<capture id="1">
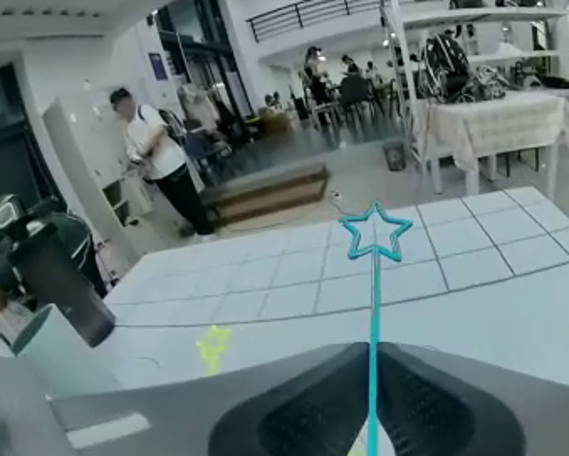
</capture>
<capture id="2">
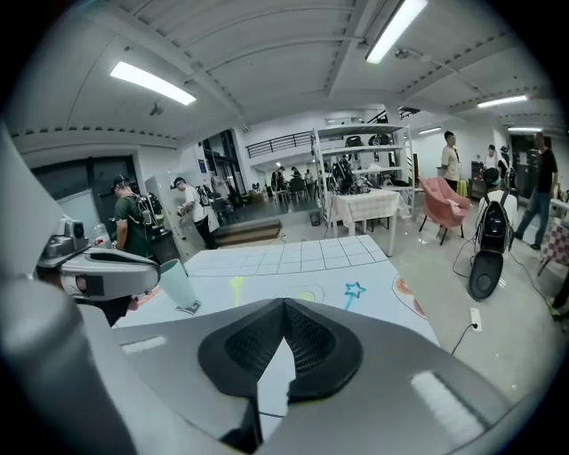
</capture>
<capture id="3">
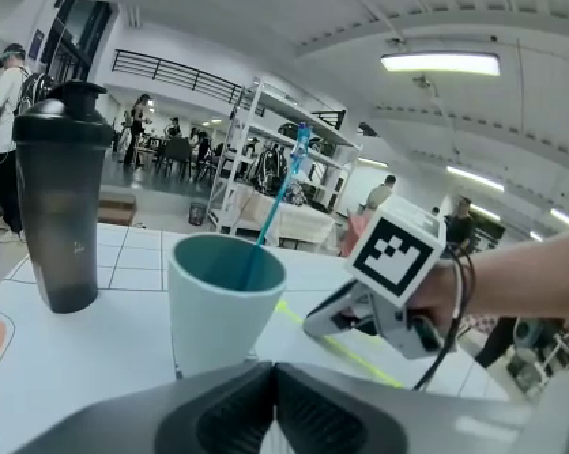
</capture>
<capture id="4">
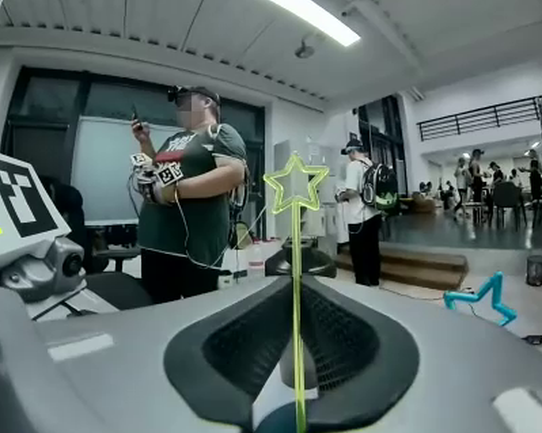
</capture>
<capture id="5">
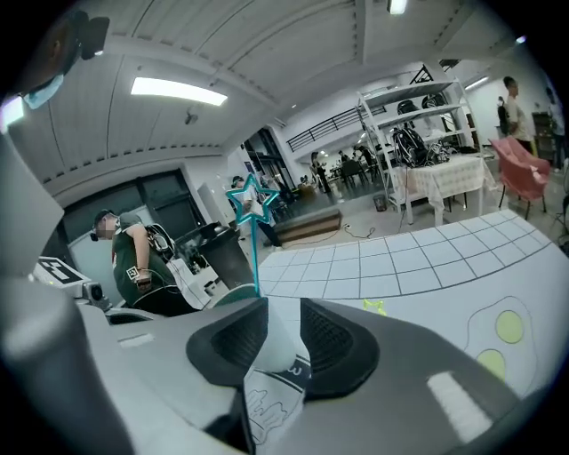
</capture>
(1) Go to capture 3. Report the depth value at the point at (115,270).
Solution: 23.0 cm
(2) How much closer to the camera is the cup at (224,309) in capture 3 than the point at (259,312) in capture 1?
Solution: 19.7 cm
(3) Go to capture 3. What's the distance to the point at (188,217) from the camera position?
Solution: 274.3 cm
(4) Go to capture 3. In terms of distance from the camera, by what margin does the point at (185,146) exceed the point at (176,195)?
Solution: 75.8 cm
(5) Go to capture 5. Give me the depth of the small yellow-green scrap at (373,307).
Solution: 17.0 cm
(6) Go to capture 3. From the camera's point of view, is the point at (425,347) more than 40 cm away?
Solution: no
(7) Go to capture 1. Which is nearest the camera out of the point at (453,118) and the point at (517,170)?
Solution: the point at (453,118)
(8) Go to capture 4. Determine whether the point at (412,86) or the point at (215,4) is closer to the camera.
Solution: the point at (215,4)
